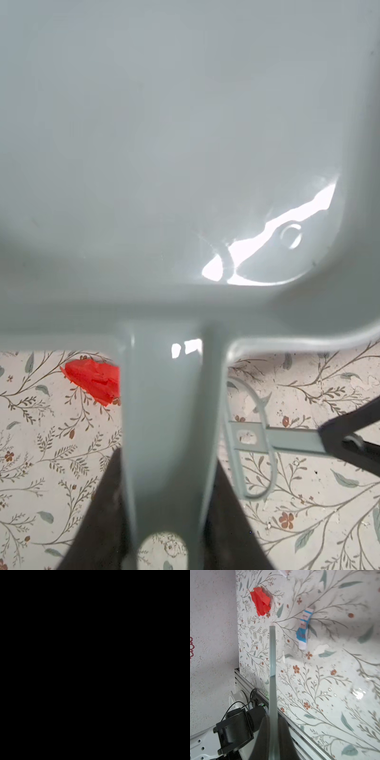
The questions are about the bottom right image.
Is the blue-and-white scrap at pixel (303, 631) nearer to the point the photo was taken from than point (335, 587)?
No
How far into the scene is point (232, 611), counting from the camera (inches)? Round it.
20
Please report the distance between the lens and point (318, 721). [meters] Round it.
0.24
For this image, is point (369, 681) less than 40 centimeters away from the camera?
Yes
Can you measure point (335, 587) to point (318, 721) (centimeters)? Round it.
23
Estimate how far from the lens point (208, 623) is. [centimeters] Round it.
45
